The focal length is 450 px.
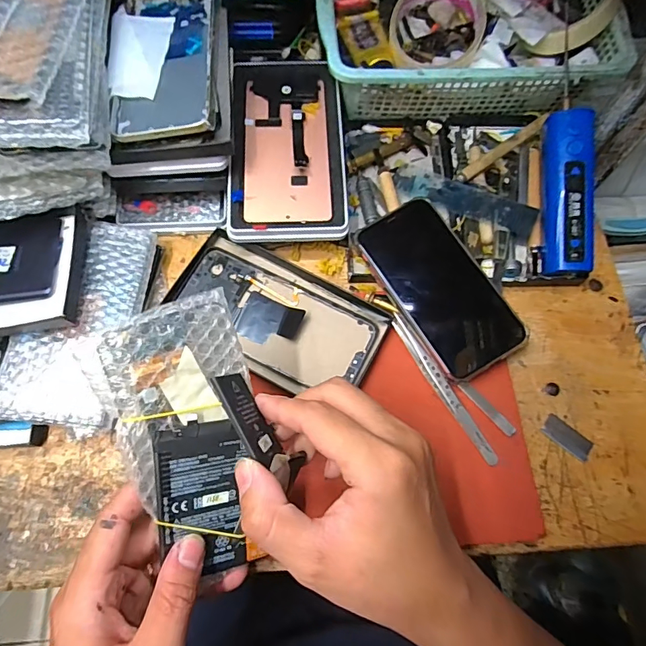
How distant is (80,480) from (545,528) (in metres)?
0.345

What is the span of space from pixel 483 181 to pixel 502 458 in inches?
9.66

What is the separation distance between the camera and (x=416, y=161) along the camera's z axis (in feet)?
1.462

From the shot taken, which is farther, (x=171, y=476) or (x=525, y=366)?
(x=525, y=366)

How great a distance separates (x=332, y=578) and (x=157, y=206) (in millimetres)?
333

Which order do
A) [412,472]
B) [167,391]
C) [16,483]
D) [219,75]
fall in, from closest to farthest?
1. [412,472]
2. [167,391]
3. [16,483]
4. [219,75]

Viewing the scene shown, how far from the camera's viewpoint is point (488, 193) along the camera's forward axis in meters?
0.414

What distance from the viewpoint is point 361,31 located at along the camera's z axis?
0.463 meters

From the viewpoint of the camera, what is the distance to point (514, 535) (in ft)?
1.045

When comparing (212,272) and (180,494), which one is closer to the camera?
(180,494)

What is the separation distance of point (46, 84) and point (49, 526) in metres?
0.301

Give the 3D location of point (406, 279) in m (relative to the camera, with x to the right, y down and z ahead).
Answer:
(0.067, -0.035, 0.374)

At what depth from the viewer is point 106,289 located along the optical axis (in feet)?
1.151

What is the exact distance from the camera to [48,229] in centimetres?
35.1

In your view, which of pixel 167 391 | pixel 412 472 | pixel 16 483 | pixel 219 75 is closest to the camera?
pixel 412 472

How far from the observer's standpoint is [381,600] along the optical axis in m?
0.204

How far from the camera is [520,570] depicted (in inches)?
32.83

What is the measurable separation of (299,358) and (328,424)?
147 millimetres

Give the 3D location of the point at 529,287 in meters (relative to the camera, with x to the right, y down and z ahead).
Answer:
(0.179, -0.030, 0.404)

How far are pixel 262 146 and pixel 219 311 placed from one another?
202mm

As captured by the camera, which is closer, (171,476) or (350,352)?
(171,476)

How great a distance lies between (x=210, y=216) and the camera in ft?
1.328

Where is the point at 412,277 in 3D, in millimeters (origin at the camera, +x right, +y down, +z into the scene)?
(72, -37, 375)
